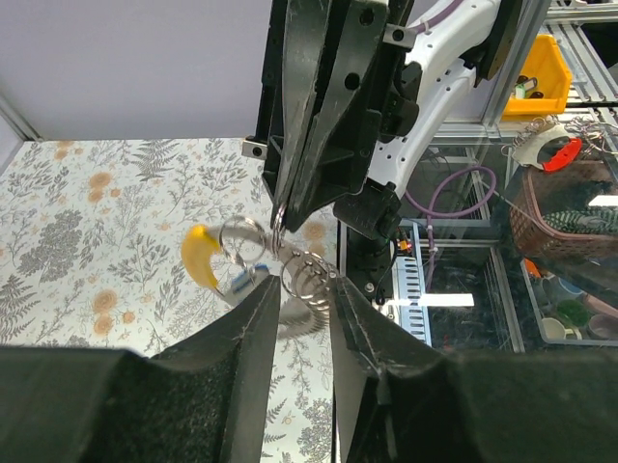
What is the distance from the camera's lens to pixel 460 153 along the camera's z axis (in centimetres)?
72.9

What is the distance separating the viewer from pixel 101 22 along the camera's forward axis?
25.84 inches

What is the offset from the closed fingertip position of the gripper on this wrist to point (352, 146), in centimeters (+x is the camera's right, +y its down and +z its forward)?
(2.8, -7.0, 6.6)

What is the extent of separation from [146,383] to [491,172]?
756 mm

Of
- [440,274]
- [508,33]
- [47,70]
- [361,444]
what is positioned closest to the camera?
[361,444]

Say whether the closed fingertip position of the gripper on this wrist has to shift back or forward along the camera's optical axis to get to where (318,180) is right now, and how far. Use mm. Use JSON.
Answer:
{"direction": "forward", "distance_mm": 61}

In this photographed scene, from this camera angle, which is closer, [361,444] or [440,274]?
[361,444]

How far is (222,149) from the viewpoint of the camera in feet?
2.537

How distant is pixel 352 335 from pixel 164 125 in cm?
86.2

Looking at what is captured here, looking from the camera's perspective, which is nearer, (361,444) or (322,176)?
(361,444)

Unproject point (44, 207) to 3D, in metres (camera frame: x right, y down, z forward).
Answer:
(-0.514, -0.055, 0.717)

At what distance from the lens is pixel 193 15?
63.7cm

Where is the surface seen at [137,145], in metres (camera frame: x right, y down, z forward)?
(-0.373, -0.196, 0.801)

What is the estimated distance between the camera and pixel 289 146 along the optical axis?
0.553ft

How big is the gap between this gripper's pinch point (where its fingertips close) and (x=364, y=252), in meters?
0.449

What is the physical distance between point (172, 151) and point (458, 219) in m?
0.579

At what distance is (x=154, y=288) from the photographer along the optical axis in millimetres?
601

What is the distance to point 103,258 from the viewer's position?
25.23 inches

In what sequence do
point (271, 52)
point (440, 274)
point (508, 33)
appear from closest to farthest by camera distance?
point (271, 52), point (508, 33), point (440, 274)

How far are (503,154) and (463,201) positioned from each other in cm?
14.6

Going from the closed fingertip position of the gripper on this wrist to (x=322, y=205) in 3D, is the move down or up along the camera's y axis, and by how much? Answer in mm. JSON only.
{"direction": "up", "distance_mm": 35}

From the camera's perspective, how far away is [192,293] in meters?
0.592

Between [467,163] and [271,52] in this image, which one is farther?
[467,163]

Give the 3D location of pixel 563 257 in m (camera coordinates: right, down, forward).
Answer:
(0.398, 0.033, 0.587)

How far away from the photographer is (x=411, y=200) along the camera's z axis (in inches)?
25.92

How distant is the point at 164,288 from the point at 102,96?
46.7 cm

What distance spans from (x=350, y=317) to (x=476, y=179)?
67.2 centimetres
